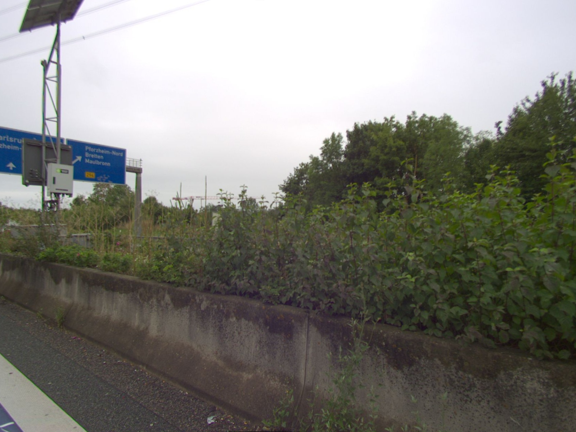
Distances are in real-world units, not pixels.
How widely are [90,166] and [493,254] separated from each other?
43.3 m

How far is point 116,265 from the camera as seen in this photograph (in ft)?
16.4

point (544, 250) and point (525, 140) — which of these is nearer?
point (544, 250)

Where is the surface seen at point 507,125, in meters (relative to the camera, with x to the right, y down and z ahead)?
(17.51, -7.07, 30.17)

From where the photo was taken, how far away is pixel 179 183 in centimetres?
478

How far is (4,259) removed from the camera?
6951mm

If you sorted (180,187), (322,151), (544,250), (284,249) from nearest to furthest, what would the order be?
(544,250), (284,249), (180,187), (322,151)

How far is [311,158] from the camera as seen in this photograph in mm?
38060

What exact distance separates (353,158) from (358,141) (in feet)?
5.43

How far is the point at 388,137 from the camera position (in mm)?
32438

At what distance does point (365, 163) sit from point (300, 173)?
37.5 feet

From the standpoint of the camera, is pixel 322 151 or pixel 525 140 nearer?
pixel 525 140

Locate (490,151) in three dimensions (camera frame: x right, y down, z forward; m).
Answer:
(14.84, -4.66, 27.57)

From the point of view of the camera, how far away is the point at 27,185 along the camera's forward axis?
327 inches

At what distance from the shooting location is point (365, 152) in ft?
115

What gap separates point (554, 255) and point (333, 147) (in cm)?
3470

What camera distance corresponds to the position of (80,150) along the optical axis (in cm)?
3743

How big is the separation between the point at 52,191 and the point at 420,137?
3082cm

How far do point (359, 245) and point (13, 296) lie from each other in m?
6.66

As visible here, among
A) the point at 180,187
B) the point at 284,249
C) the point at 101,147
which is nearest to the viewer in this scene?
the point at 284,249

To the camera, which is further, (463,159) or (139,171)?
(139,171)

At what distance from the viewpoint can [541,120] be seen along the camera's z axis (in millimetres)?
23364

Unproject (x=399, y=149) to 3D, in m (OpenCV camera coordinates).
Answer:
(9.49, -5.53, 31.48)
